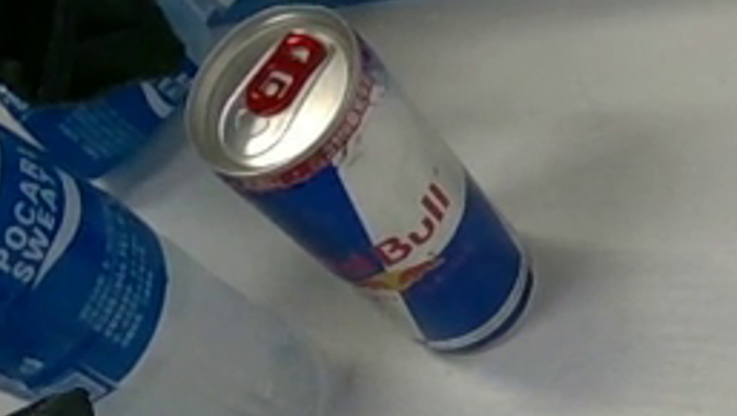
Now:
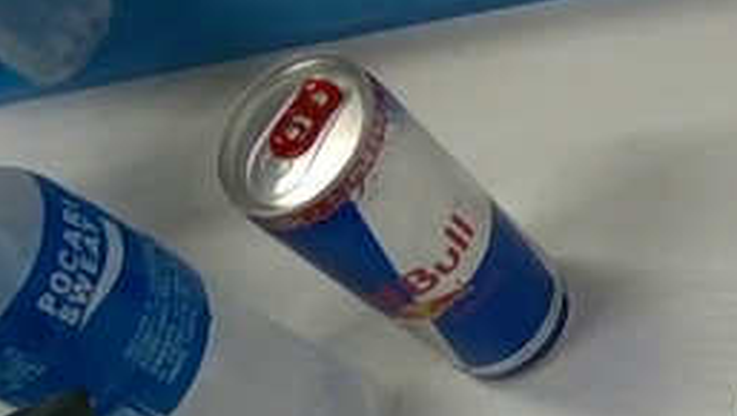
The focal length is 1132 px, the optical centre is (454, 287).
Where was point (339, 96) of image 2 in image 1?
[322, 53]
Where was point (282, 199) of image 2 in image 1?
[258, 159]
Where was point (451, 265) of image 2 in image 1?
[425, 235]
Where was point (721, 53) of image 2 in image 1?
[694, 32]
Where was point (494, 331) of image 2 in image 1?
[459, 305]
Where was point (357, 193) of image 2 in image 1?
[339, 156]
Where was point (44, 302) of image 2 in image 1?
out of view
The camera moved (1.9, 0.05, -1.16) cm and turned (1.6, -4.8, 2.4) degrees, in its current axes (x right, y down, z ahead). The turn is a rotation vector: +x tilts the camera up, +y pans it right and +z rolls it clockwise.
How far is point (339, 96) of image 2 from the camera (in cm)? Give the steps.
In image 1: (322, 53)
Lens distortion: small
Without the rotation = (322, 53) rotated by (-1.6, 4.8, -2.4) degrees = (409, 91)
Parallax in x = 409 − 339 = 70 px
Pixels from centre = 409 − 454 = -45 px
Depth = (focal length × move right − pixels from centre × move ahead) / parallax = (1132 × 1.9 − (-45) × (-1.16)) / 70 = (2150.8 − 52.2) / 70 = 2098.6 / 70 = 30.0 cm
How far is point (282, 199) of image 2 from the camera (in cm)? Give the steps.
In image 1: (258, 159)
Lens distortion: small
Without the rotation = (258, 159) rotated by (-1.6, 4.8, -2.4) degrees = (350, 198)
Parallax in x = 350 − 282 = 68 px
Pixels from centre = 350 − 454 = -104 px
Depth = (focal length × move right − pixels from centre × move ahead) / parallax = (1132 × 1.9 − (-104) × (-1.16)) / 68 = (2150.8 − 120.64) / 68 = 2030.16 / 68 = 29.9 cm
